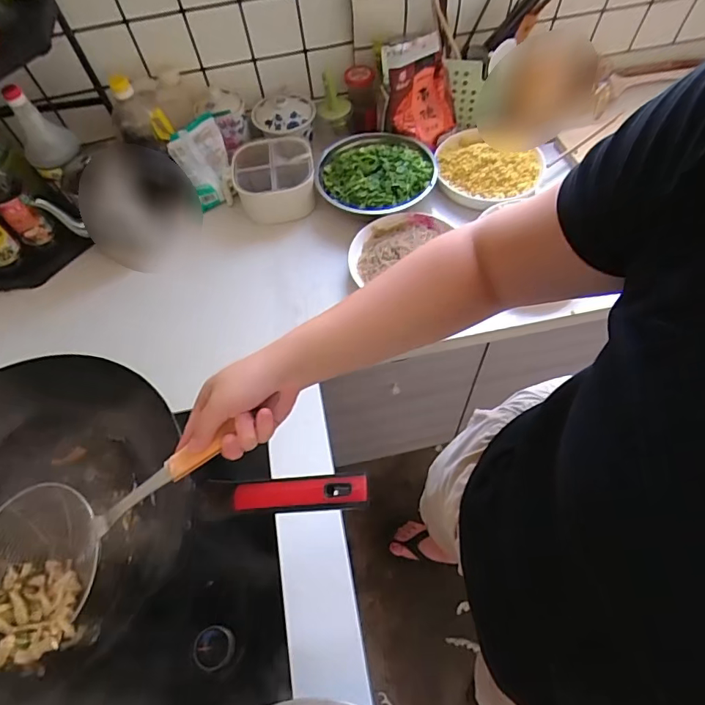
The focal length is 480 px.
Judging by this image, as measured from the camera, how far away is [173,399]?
29.46 inches

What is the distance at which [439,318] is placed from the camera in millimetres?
439

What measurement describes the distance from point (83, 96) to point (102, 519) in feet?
2.38

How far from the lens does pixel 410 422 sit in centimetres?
109.8

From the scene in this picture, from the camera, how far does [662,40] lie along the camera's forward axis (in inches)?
36.79

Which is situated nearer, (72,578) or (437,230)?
(72,578)

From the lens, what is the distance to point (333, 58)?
35.37 inches

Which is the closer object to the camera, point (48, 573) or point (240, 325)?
point (48, 573)

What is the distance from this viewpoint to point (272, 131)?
2.882 ft

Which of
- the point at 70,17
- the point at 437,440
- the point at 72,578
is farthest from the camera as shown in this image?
the point at 437,440

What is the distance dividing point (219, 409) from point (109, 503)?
10.10 inches

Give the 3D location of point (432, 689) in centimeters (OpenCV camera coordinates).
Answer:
(18.8, 78.8, 112.4)

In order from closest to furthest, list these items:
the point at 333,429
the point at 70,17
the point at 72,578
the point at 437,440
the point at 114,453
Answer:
the point at 72,578 → the point at 114,453 → the point at 70,17 → the point at 333,429 → the point at 437,440

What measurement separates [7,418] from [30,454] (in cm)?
5.2

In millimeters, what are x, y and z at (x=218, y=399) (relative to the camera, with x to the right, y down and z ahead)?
(-117, 41, 421)

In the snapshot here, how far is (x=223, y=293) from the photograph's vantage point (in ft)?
2.51

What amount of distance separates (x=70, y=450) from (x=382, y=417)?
2.018 ft

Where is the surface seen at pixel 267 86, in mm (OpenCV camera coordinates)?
(-162, -504, 911)

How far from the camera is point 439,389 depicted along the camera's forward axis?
976mm

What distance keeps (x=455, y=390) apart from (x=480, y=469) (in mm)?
541

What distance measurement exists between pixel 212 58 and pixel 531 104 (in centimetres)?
62.3

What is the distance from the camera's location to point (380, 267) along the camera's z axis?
2.596ft

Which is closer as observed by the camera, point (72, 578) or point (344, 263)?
point (72, 578)
